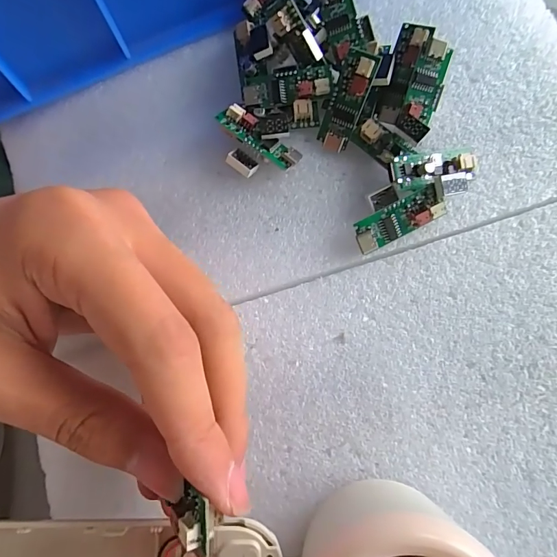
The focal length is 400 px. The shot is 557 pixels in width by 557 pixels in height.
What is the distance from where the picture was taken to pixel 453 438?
0.146 m

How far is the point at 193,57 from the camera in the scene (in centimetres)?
19.4

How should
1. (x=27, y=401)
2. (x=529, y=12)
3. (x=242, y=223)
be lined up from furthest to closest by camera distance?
(x=529, y=12), (x=242, y=223), (x=27, y=401)

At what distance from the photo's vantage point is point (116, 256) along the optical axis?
0.329 feet

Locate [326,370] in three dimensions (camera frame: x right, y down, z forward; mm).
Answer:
(19, 35, 153)

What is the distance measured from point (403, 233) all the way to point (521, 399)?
0.076m

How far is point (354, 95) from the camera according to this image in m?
0.166

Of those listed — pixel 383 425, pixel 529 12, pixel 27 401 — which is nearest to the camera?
pixel 27 401

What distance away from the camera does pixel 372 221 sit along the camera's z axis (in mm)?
160

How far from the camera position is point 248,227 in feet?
0.562

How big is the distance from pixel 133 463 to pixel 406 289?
4.49 inches

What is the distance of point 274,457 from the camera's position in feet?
0.479

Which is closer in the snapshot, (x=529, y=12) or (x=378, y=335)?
(x=378, y=335)

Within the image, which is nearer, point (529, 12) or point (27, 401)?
point (27, 401)

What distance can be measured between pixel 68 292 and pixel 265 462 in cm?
9.2

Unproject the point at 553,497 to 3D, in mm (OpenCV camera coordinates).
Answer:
(96, 76, 139)

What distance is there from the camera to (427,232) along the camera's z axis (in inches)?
6.51

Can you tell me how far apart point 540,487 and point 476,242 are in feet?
0.301

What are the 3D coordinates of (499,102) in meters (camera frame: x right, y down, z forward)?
(0.101, -0.080, 0.182)

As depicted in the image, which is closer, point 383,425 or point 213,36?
point 383,425

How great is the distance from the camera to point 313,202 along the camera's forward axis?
0.173 metres

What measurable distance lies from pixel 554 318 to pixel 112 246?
0.527 feet

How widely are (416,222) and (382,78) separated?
62 millimetres
